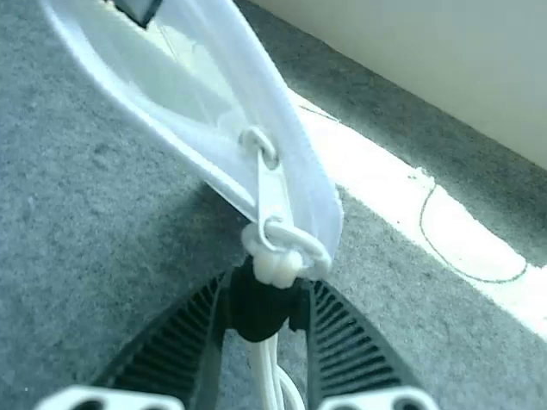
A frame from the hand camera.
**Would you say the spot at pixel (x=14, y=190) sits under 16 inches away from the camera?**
Yes.

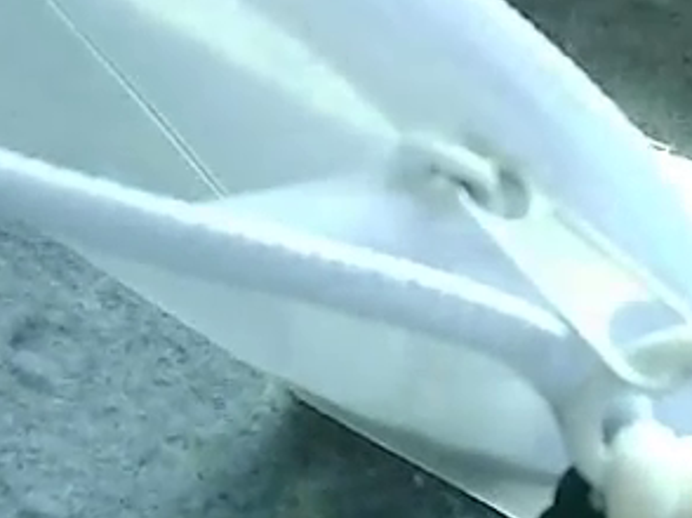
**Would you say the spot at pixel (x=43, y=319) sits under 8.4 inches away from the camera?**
No.

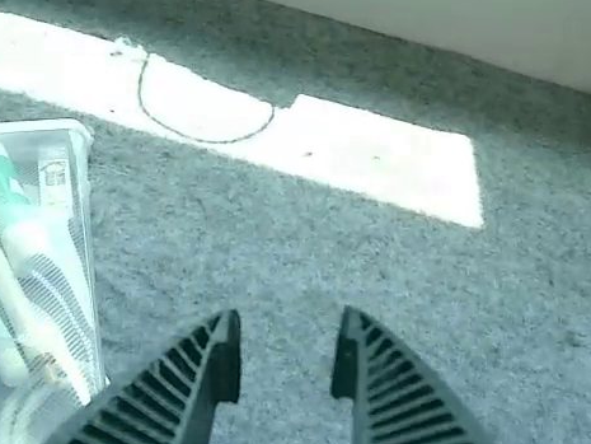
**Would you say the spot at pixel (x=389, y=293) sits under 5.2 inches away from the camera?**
No.

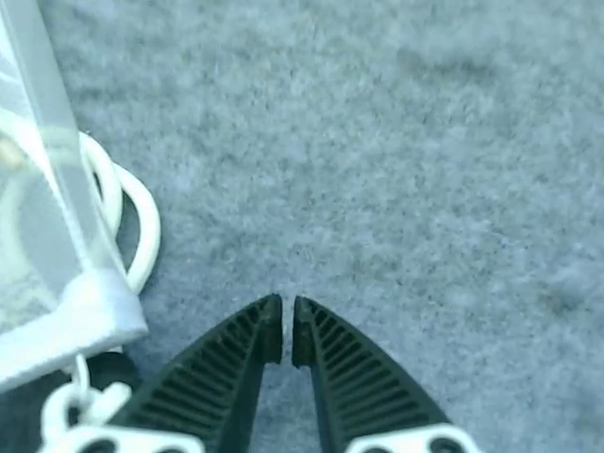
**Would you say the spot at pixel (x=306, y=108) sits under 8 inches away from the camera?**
Yes.

